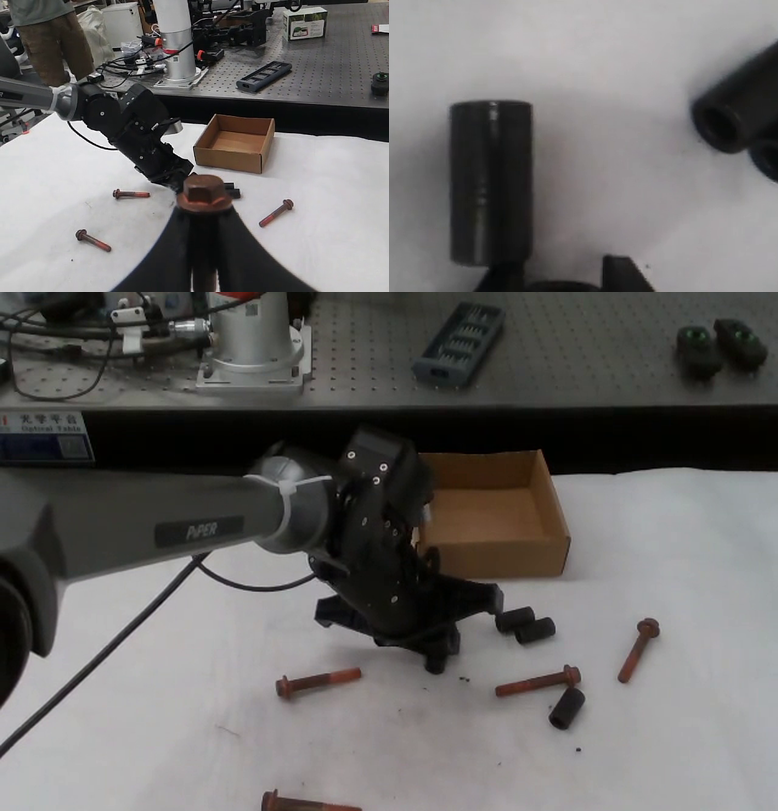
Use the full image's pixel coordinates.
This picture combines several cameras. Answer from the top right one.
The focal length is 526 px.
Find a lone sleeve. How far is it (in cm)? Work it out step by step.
Position in the image: (490, 180)
Edge pixels: (490, 101), (490, 266)
Size in the image = 266 − 101 = 165 px
Physical size ≈ 3.3 cm
Distance = focal length × physical size ÷ size in the image = 526 × 3.3 ÷ 165 = 10.5 cm
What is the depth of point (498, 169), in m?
0.106
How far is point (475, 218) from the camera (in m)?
0.104
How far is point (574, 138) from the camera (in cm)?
12.8
